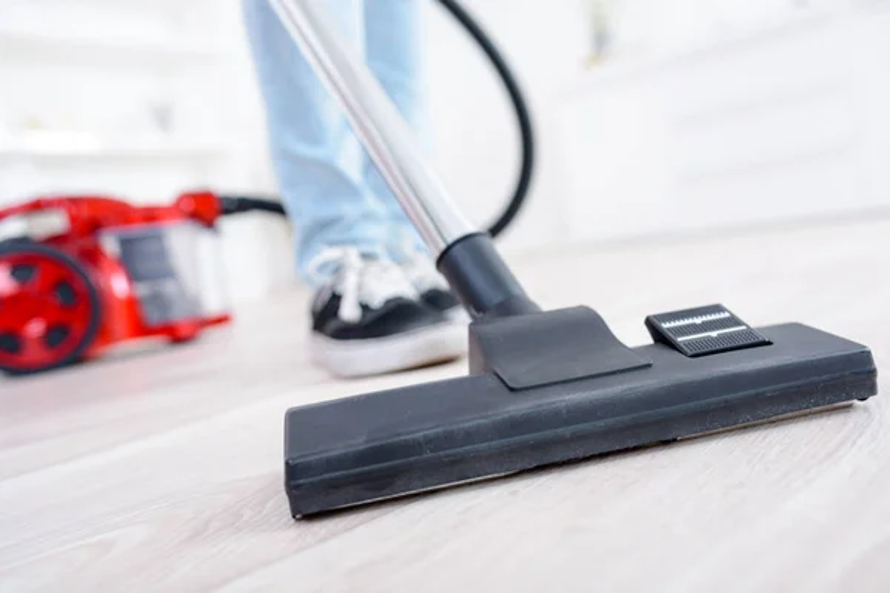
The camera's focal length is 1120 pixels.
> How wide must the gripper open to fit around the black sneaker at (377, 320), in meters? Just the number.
0.095
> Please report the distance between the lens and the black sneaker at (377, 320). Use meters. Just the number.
0.900
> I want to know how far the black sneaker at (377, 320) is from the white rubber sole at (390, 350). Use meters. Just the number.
0.026
